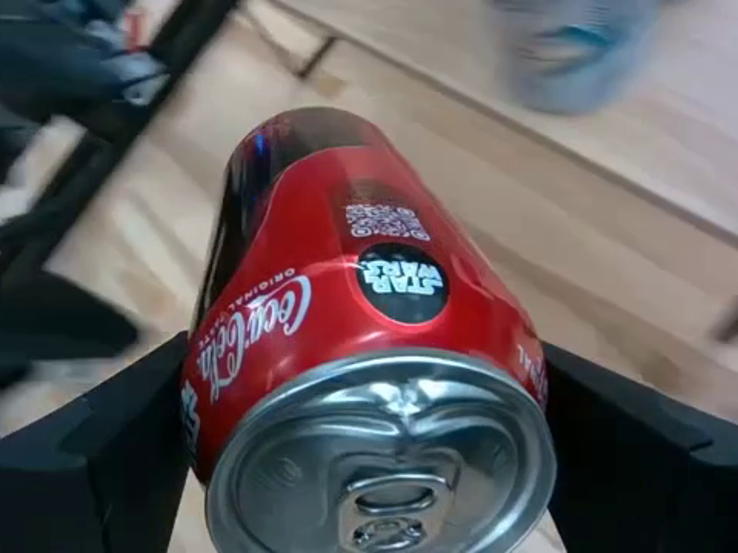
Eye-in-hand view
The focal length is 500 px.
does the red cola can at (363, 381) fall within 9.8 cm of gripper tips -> yes
